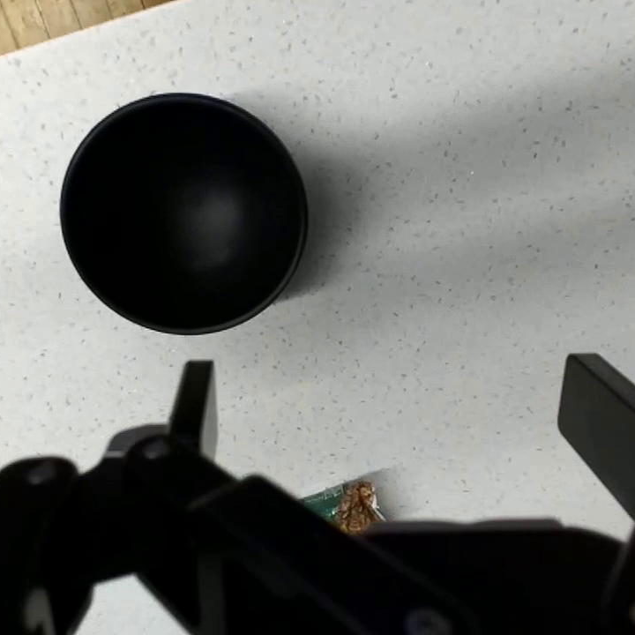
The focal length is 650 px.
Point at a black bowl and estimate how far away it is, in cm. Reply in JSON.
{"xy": [185, 217], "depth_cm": 37.5}
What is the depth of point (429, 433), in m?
0.443
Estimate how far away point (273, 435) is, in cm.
43.8
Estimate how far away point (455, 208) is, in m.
0.382
